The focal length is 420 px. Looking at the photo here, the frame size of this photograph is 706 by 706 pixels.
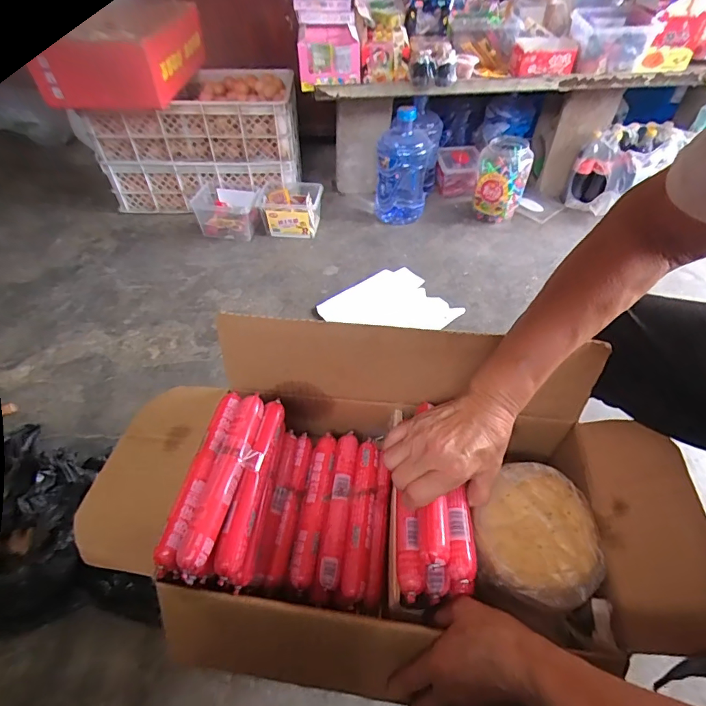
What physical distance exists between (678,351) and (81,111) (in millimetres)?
1400

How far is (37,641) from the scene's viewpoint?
0.62 meters

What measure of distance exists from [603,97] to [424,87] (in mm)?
612

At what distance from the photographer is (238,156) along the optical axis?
122.8 centimetres

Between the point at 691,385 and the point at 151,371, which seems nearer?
the point at 691,385

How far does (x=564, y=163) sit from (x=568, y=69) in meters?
0.39

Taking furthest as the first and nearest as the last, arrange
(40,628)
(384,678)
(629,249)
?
(40,628) > (384,678) > (629,249)

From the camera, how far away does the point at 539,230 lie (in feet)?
4.43

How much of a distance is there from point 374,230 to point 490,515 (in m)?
1.11

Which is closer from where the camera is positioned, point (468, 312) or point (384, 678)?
point (384, 678)

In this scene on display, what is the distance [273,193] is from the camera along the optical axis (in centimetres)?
128.5

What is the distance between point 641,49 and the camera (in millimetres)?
1052

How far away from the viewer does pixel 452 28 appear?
3.626 ft

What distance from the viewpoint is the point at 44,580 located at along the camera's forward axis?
0.60m

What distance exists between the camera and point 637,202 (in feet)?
1.08

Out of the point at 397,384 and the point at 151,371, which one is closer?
the point at 397,384

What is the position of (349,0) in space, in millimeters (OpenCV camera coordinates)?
(-8, -862, 1025)

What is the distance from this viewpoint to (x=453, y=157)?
142.7 centimetres

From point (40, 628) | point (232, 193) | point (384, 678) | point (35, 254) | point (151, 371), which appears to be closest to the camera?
point (384, 678)

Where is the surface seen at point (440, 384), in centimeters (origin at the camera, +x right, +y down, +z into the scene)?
(9.4, 3.4, 45.1)

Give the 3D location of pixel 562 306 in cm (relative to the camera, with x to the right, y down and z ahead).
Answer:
(17.4, -3.8, 34.9)

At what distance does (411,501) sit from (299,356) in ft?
0.62

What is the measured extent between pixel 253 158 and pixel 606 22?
0.99 m
